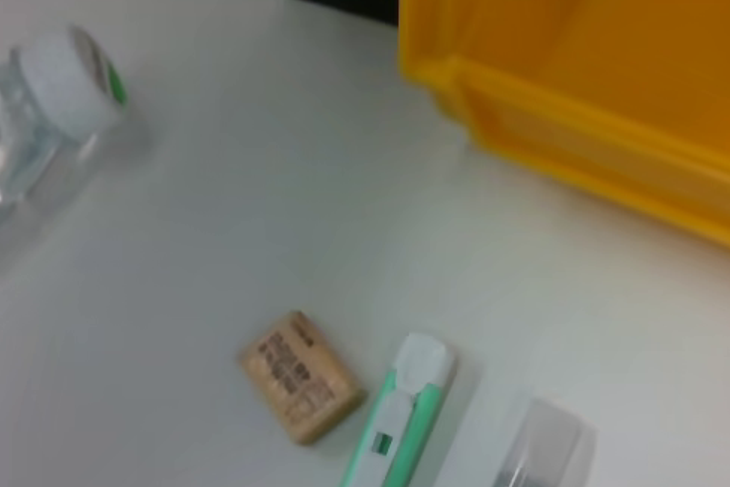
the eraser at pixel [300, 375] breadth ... 22 millimeters
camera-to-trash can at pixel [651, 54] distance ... 272 millimeters
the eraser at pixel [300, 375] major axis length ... 32 millimeters
